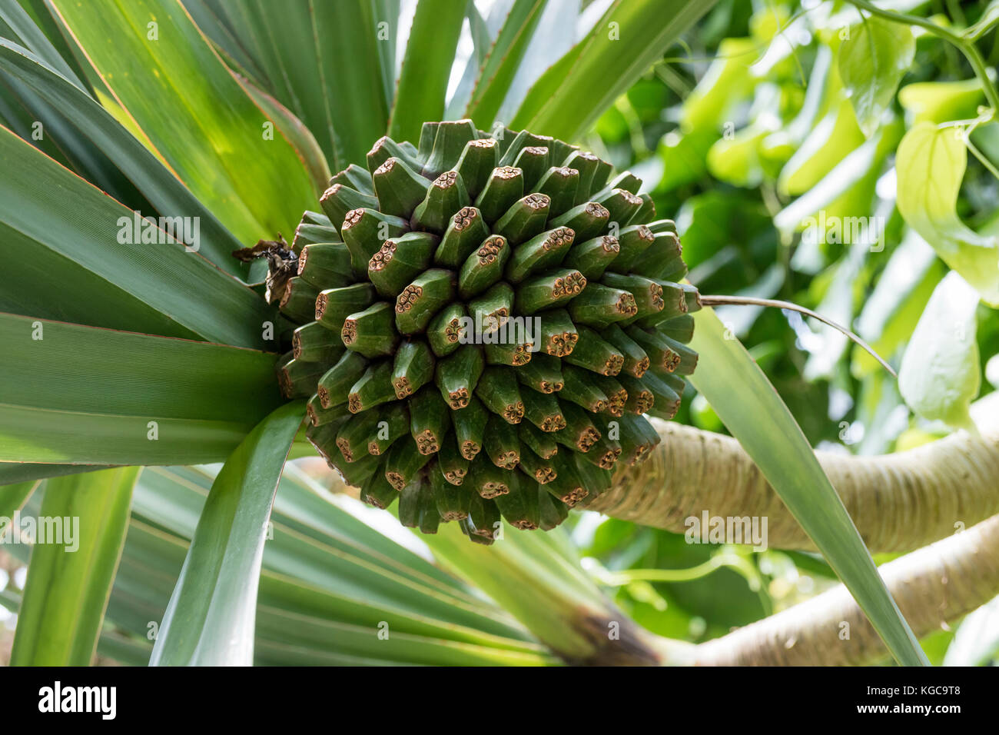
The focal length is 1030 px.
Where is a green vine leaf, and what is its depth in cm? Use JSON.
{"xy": [944, 356], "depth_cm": 58.2}
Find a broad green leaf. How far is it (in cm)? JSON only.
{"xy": [795, 474], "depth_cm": 46.1}
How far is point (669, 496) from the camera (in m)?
0.576
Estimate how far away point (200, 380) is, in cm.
43.3
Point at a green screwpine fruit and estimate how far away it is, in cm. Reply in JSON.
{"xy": [458, 312], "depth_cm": 42.5}
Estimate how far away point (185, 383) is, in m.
0.428
